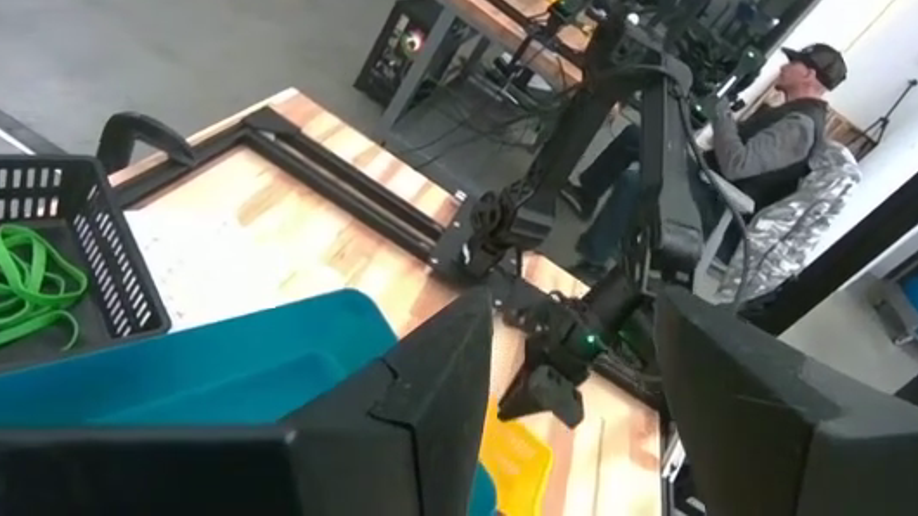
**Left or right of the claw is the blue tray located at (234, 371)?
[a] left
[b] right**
[a]

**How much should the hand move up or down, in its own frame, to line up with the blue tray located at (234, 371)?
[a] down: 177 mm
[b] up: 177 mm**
[a]

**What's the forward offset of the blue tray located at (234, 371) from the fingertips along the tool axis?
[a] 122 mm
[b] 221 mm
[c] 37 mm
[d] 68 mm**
[b]

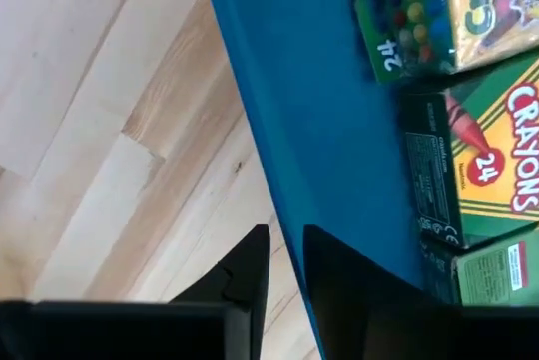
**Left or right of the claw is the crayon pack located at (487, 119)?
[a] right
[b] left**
[a]

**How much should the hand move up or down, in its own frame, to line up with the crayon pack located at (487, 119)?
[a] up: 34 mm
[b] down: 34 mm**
[a]

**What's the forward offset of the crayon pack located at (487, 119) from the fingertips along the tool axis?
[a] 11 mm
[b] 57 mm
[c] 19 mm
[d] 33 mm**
[d]

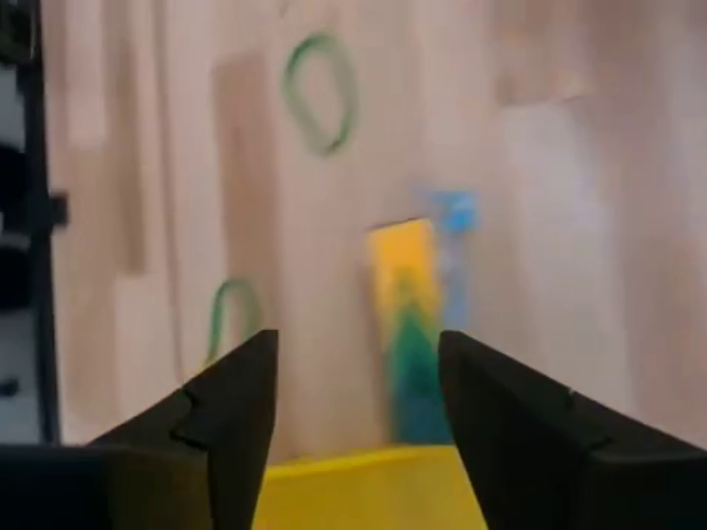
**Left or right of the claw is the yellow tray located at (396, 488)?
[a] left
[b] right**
[b]

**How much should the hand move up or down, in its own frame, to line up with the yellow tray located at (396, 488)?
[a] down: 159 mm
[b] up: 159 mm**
[a]

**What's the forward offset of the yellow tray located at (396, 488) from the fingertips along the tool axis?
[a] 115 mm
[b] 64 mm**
[a]

